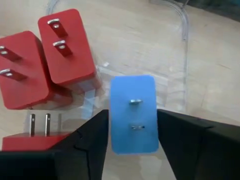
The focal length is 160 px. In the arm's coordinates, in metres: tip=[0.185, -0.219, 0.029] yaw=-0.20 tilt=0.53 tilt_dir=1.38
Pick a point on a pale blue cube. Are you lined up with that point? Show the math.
Pale blue cube: at (132, 114)
Spot straight below the gripper: (134, 117)
Error right in the picture ≈ -0.003 m
Error up in the picture ≈ 0.001 m
Picture right, in the arm's axes = (cos(yaw), sin(yaw)) = (cos(-0.20), sin(-0.20)) = (0.980, -0.199)
Picture up, in the arm's axes = (-sin(yaw), cos(yaw)) = (0.199, 0.980)
Move = error right × picture right + error up × picture up = -0.003 × (0.980, -0.199) + 0.001 × (0.199, 0.980) = (-0.003, 0.002) m
Goal = tip + move = (0.185, -0.219) + (-0.003, 0.002) = (0.182, -0.217) m
Length of the move = √((-0.003)² + 0.002²) = 0.004 m
Lined up (within 0.02 m)? 0.004 < 0.02, so yes
